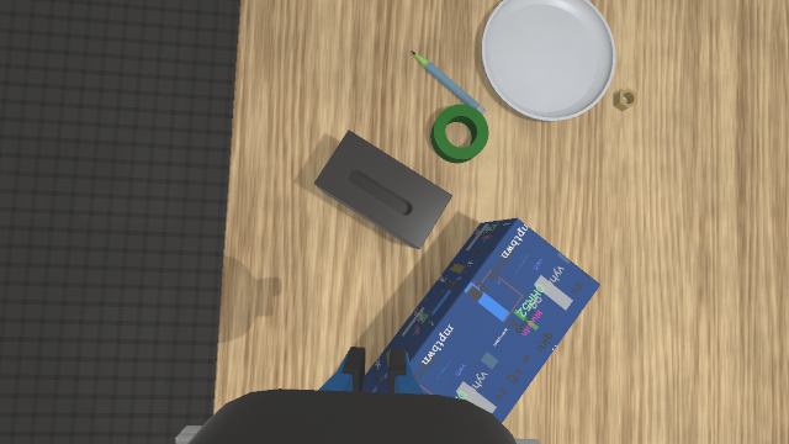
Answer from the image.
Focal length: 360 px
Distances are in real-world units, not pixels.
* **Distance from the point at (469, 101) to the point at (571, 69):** 12 centimetres
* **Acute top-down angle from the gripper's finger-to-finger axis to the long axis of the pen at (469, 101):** 39 degrees
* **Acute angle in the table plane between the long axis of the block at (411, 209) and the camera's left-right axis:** 32 degrees
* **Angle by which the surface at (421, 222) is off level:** 0 degrees
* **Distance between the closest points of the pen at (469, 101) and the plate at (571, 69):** 2 centimetres
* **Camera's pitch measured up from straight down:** 5 degrees
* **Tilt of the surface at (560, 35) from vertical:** 90 degrees
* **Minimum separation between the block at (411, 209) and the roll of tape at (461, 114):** 4 centimetres
